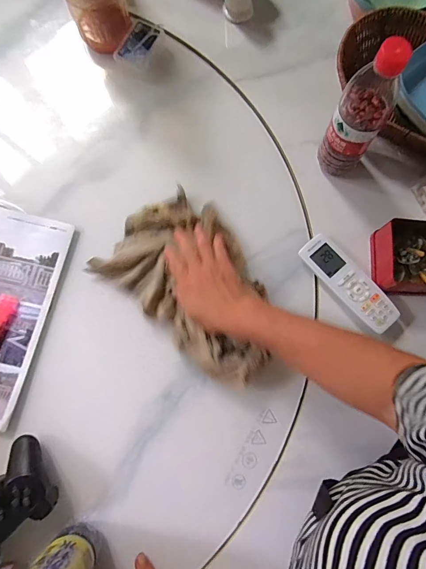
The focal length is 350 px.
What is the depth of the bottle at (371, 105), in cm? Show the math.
Edge pixels: (395, 36), (334, 176)
True span: about 20.0 cm
Span in the image = sqrt((395 - 334)^2 + (176 - 36)^2) = 153 px
Distance from the camera = focal length * true span / span in the image = 350 * 20.0 / 153 = 45.8 cm
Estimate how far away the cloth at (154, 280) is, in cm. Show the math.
Edge pixels: (123, 229), (269, 355)
True span: about 26.4 cm
Span in the image = sqrt((269 - 123)^2 + (355 - 229)^2) = 193 px
Distance from the camera = focal length * true span / span in the image = 350 * 26.4 / 193 = 47.9 cm
